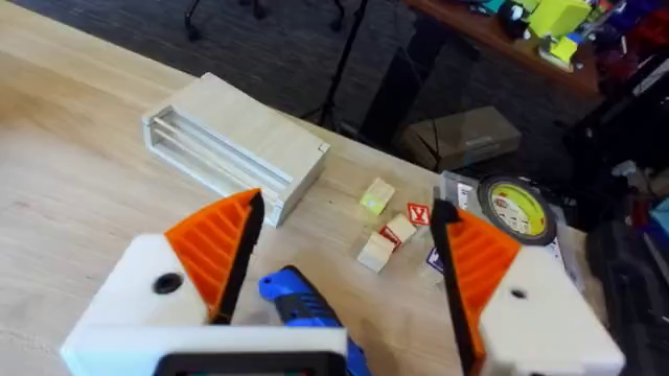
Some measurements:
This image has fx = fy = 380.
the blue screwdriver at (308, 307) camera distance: 0.36 m
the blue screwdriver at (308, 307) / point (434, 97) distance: 2.10 m
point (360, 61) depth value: 2.28 m
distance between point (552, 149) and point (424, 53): 1.38 m
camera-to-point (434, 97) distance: 2.27 m
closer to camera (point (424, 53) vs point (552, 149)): point (424, 53)
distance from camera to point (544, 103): 2.59 m
